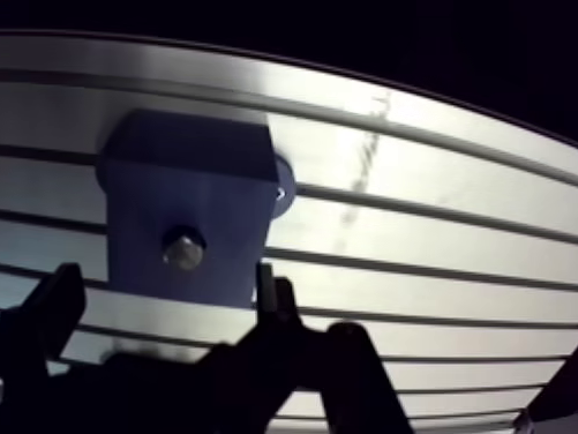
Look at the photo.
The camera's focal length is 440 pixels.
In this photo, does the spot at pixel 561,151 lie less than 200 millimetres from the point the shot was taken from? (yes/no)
no
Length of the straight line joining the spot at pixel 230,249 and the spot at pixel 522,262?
approx 25.1 centimetres
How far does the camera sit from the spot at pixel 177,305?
31.4 centimetres, roughly.
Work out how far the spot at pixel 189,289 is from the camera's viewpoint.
I'd say 21.4 centimetres.
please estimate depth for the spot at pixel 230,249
I'd estimate 20.5 centimetres.
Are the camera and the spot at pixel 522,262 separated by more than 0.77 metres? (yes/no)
no
